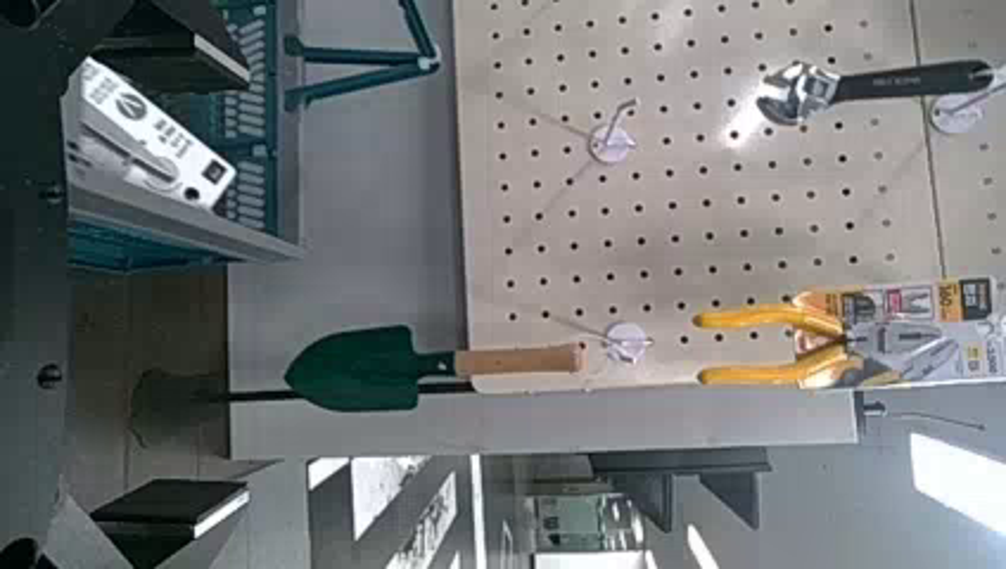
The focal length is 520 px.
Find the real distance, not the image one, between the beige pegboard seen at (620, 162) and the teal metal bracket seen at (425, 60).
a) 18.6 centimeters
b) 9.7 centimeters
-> a) 18.6 centimeters
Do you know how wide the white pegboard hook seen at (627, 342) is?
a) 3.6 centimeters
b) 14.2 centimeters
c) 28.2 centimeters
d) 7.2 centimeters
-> a) 3.6 centimeters
